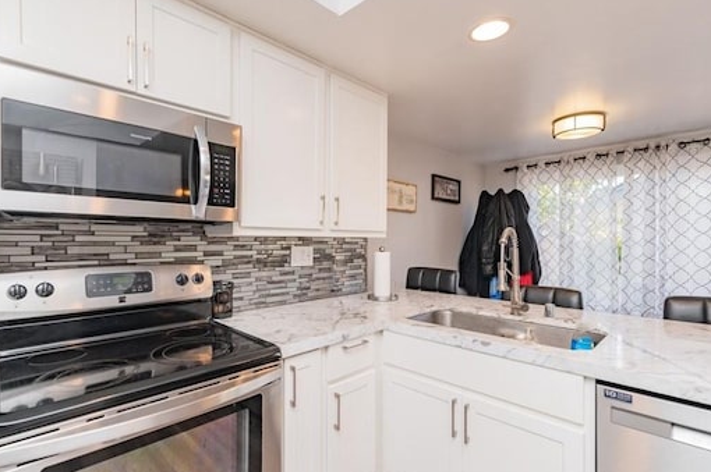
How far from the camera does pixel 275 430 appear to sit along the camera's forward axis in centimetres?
117

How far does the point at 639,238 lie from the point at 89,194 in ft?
13.3

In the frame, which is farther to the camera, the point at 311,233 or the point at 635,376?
the point at 311,233

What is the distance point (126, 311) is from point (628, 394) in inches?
64.7

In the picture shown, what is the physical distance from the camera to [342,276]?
2356 mm

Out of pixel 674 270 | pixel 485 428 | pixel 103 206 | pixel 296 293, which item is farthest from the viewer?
pixel 674 270

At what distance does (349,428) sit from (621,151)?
11.7ft

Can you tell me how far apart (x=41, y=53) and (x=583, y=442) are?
199cm

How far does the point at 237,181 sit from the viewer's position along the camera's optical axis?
137 centimetres

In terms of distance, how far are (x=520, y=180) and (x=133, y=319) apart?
3.96m

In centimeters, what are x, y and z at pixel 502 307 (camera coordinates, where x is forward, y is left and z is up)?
(201, -79, -39)

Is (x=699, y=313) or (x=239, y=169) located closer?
(x=239, y=169)

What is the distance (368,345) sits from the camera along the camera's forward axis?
1580 millimetres

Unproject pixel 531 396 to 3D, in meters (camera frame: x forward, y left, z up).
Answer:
(1.25, -0.59, -0.55)

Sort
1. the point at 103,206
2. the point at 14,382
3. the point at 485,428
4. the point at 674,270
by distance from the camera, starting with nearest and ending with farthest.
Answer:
the point at 14,382
the point at 103,206
the point at 485,428
the point at 674,270

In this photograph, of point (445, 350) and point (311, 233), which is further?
point (311, 233)

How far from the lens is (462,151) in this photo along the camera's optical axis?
377 cm

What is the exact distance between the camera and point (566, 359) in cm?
118

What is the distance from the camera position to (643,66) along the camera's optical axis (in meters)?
1.92

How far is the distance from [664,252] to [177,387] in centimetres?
389

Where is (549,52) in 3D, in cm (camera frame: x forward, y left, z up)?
(174, -88, 85)

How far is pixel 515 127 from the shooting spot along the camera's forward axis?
9.76 ft

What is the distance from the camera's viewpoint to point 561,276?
378cm
